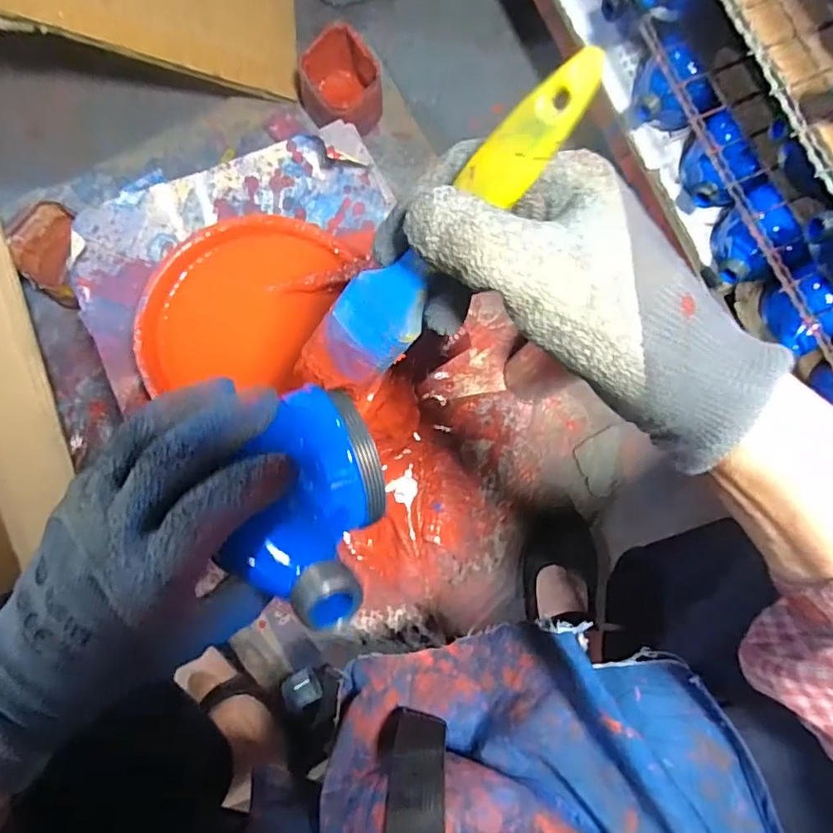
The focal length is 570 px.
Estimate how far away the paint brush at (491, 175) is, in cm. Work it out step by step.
Opposite edges: (587, 45), (330, 386)
Real size parallel to the image plane ≈ 16.3 cm
Apparent size = √((587 − 330)² + (386 − 45)²) = 427 px
Depth = focal length × real size / apparent size = 570 × 16.3 / 427 = 21.8 cm
